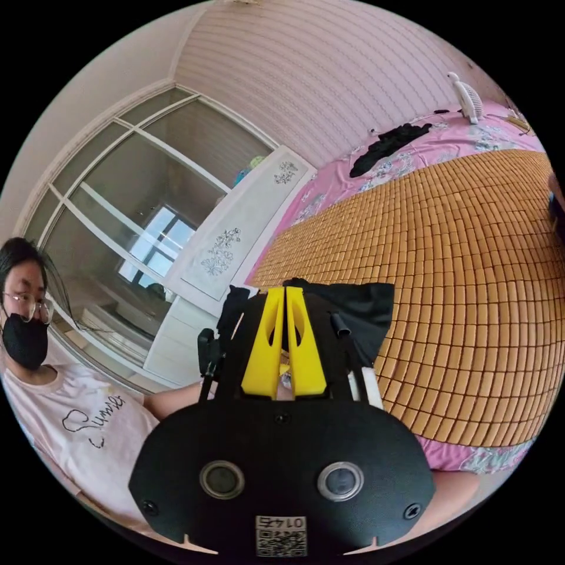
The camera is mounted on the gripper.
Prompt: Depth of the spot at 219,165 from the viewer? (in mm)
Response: Approx. 1500 mm

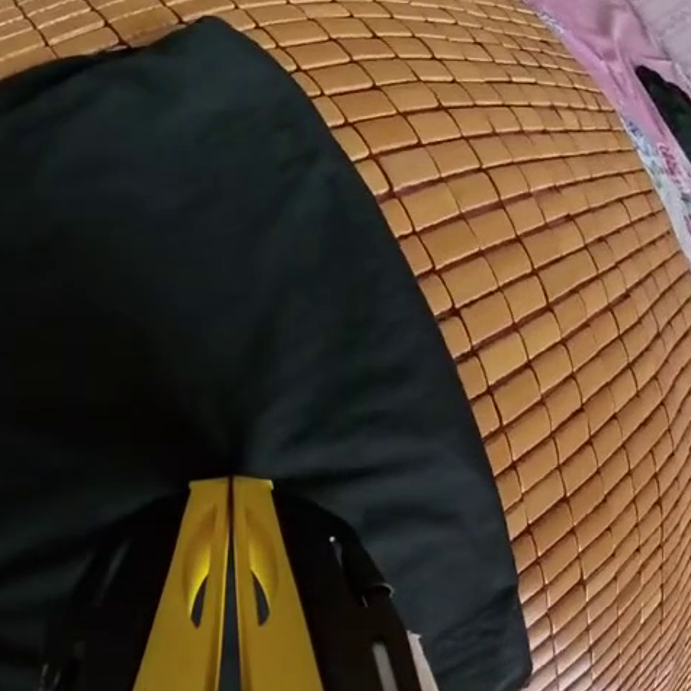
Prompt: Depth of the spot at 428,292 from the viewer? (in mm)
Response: Approx. 211 mm

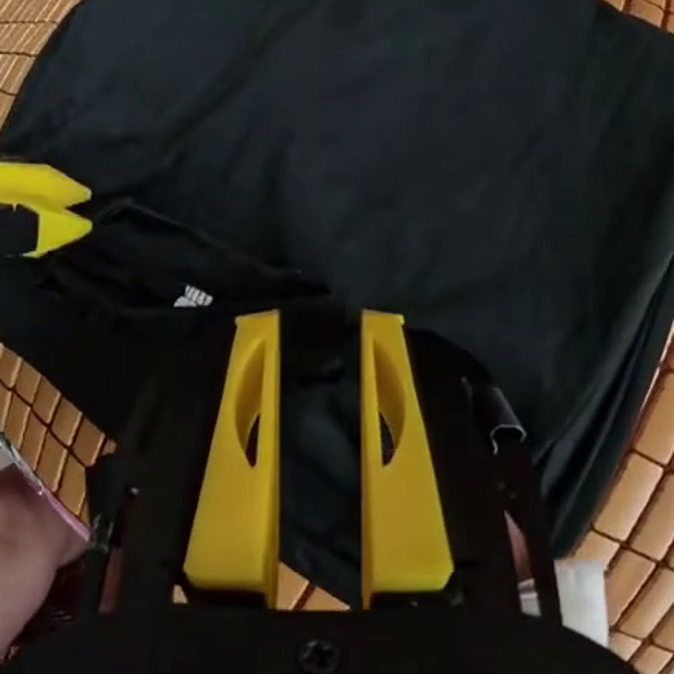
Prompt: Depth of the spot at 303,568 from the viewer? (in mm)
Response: Approx. 201 mm

